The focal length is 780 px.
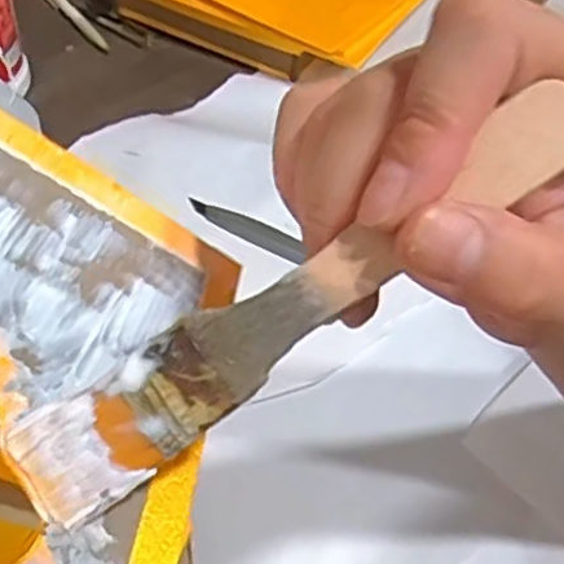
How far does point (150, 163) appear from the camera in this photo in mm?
610

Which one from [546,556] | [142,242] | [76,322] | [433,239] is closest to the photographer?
[433,239]

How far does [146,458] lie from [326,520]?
275 millimetres

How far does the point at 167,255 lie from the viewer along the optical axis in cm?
22.0

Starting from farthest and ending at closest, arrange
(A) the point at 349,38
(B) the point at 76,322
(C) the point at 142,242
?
(A) the point at 349,38 > (C) the point at 142,242 > (B) the point at 76,322

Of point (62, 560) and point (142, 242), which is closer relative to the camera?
point (62, 560)

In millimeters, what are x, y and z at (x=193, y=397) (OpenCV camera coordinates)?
(-19, 25, 166)

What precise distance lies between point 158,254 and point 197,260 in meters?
0.013

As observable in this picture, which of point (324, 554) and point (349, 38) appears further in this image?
point (349, 38)

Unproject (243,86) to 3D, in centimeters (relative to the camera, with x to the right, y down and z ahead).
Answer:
(-3.3, -16.7, 68.1)

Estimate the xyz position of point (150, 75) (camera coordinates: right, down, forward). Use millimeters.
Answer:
(-118, -184, 710)

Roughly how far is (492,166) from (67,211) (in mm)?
107

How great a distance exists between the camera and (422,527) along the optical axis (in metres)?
0.426

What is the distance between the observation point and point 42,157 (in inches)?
8.16

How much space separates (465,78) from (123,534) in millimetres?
120

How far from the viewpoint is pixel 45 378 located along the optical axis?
0.582 feet

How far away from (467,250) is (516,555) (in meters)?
0.308

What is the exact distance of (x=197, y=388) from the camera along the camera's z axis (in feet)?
0.545

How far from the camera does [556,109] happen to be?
165mm

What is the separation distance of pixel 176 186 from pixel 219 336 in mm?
446

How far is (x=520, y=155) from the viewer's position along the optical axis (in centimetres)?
16.5

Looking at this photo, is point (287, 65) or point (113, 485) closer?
point (113, 485)

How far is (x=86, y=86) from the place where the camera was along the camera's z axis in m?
0.702
